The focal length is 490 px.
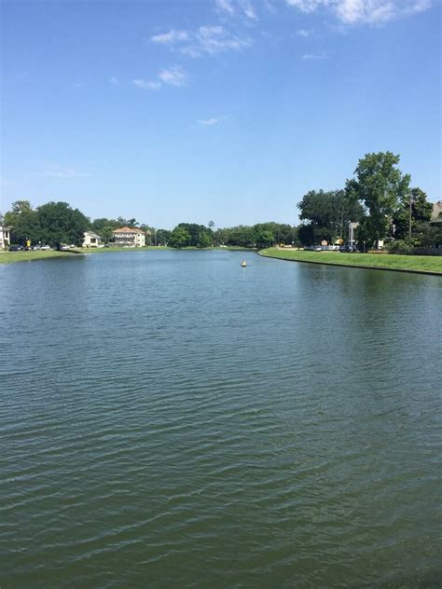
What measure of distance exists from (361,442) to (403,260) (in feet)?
192

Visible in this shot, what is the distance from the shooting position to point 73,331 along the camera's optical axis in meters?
20.1

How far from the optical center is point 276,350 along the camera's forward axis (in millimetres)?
16609

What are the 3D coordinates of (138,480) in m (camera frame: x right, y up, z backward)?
(-1.28, -2.89, -7.65)

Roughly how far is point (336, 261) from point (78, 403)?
72.6 meters

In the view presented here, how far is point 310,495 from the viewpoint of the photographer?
23.8 ft

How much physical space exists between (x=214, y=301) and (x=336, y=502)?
24286 millimetres

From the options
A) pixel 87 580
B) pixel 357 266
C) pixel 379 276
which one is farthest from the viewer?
pixel 357 266

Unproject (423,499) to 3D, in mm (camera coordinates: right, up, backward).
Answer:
(2930, -2957, -7121)

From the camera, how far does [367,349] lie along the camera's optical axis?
1723 cm

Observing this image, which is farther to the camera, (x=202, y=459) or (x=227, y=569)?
(x=202, y=459)

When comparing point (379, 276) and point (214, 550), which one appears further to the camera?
point (379, 276)

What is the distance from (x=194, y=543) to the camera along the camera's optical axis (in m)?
6.08

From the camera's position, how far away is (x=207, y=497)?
7148 mm

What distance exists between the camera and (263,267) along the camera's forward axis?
77875 mm

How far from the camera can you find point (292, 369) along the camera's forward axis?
14.3 metres

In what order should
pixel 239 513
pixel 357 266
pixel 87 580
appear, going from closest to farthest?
pixel 87 580
pixel 239 513
pixel 357 266

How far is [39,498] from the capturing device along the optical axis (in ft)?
23.5

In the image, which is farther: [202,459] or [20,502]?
[202,459]

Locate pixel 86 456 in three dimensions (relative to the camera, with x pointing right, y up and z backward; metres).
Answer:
(-2.33, -2.79, -8.51)

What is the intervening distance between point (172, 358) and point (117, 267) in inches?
2478

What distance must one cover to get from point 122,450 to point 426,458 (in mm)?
5255

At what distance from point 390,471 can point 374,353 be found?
8994 millimetres
